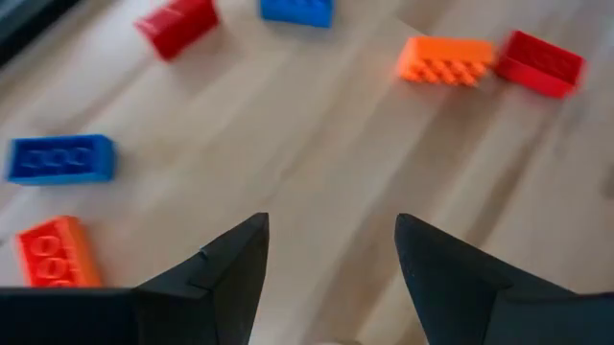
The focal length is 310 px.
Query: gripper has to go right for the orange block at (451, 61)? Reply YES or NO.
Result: YES.
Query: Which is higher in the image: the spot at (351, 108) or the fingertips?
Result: The spot at (351, 108) is higher in the image.
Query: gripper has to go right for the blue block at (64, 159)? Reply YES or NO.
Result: NO.
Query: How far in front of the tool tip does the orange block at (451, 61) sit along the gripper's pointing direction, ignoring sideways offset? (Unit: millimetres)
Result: That'd be 165mm.
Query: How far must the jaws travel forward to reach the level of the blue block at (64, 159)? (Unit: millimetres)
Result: The blue block at (64, 159) is 117mm ahead.
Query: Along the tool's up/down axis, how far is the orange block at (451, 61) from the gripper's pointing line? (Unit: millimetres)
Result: 57mm up.
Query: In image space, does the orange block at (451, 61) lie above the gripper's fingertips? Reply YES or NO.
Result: YES.
